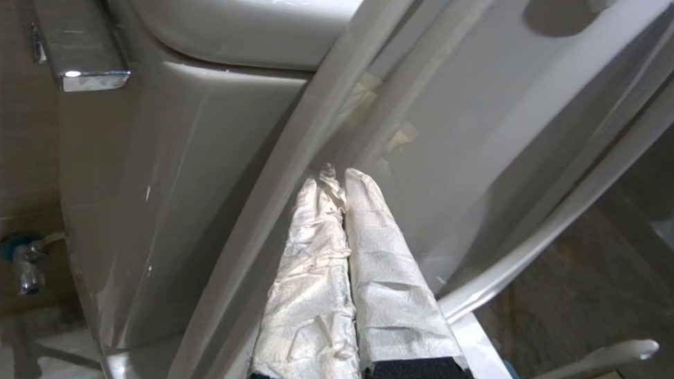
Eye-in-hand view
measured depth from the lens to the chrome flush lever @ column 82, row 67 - 0.160 m.
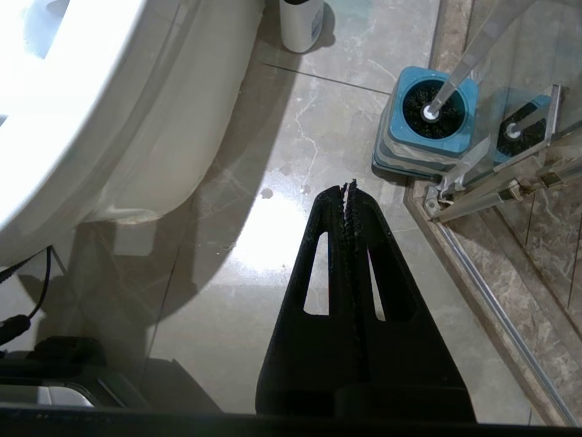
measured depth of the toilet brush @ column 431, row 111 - 0.473 m.
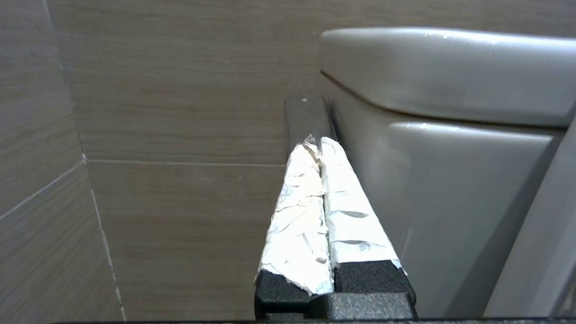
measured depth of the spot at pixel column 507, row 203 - 0.114 m.
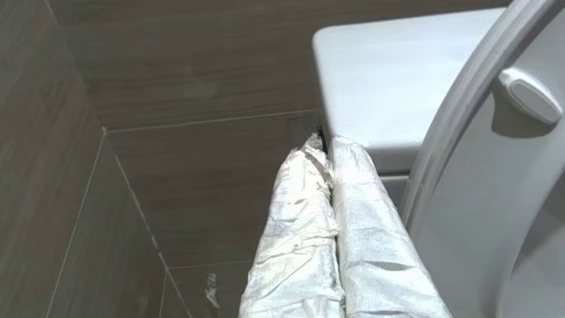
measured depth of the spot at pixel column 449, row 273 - 0.366 m.
